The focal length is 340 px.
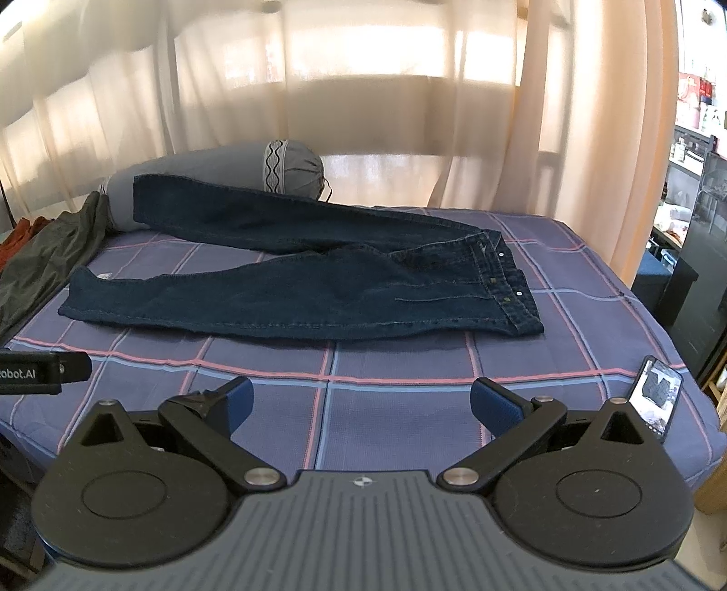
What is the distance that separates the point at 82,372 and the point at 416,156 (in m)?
0.71

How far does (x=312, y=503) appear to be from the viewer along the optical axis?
0.164 feet

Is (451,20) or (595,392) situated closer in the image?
(595,392)

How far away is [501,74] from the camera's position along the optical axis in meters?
0.53

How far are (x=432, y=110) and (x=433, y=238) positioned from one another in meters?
0.30

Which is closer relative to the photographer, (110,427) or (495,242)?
(110,427)

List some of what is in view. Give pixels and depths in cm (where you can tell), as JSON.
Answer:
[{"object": "phone", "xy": [656, 395]}, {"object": "grey bolster pillow", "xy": [204, 164], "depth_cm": 60.7}, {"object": "checked bed sheet", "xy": [386, 409], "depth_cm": 30.3}]

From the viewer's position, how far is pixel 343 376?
33.7cm

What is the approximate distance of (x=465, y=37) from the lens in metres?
0.48

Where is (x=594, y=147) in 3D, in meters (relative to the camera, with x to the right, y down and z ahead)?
(0.515, -0.353, 0.588)

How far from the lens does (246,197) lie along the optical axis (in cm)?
61.0

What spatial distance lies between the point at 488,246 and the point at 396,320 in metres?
0.19

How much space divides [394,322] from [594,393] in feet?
0.79

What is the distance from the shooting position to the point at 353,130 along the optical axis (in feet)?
2.17

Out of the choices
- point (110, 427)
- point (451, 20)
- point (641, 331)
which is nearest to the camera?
point (110, 427)

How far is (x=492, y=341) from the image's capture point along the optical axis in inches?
14.54

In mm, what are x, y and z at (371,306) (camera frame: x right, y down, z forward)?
(3, 6, 415)

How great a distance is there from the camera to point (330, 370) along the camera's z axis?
344 millimetres
